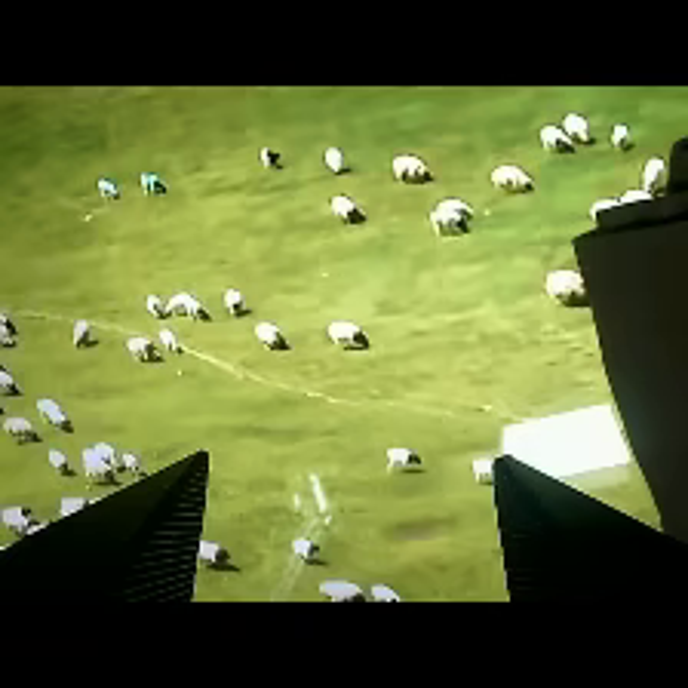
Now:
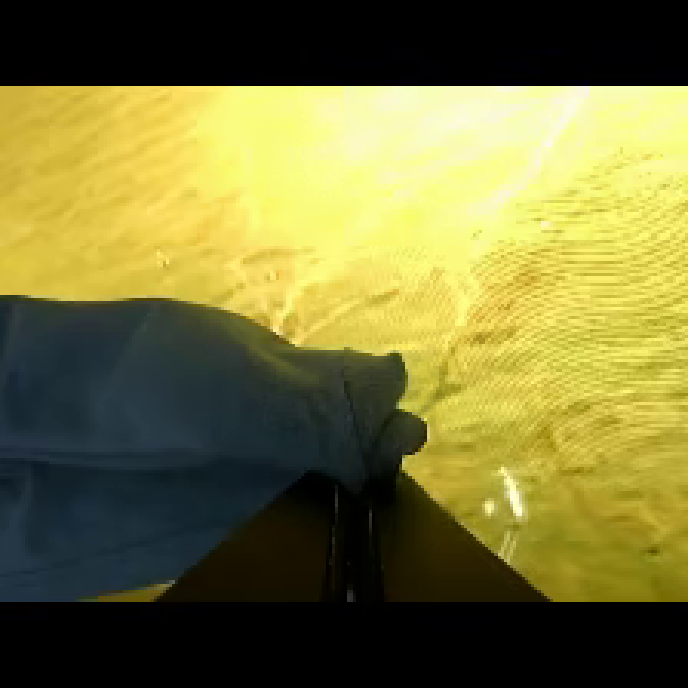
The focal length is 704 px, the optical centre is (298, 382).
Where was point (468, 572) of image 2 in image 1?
on the gripper
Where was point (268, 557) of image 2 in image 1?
on the gripper
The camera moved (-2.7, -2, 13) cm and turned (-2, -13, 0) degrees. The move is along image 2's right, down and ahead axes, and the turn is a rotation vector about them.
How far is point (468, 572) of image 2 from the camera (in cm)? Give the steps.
Same point in image 1: it moves with the camera, so can't triangulate
Depth ≈ 11.1 cm
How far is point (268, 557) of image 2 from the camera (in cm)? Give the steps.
Same point in image 1: it moves with the camera, so can't triangulate
Depth ≈ 11.6 cm
